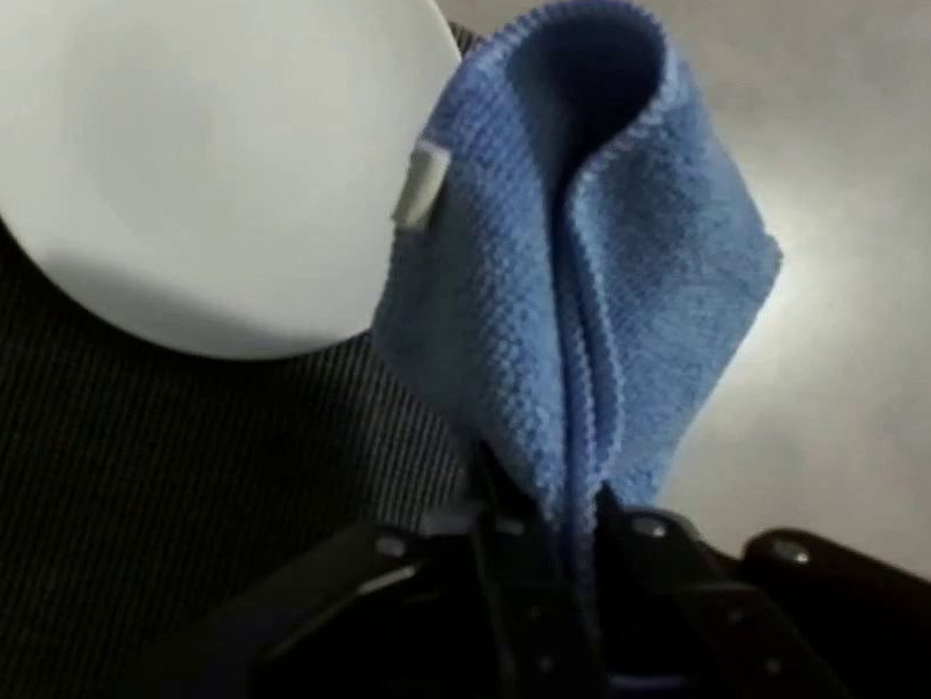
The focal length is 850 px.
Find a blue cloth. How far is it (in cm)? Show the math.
Location: (582, 279)
Edge pixels: (468, 439), (680, 59)
Apparent span = √((680 - 468)² + (439 - 59)²) = 435 px
Real span ≈ 7.3 cm
Depth = focal length × real span / apparent span = 850 × 7.3 / 435 = 14.3 cm
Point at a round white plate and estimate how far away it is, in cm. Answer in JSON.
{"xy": [196, 108], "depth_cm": 23.2}
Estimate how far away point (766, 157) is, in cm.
30.1
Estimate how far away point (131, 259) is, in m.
0.22
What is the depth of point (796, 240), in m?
0.30
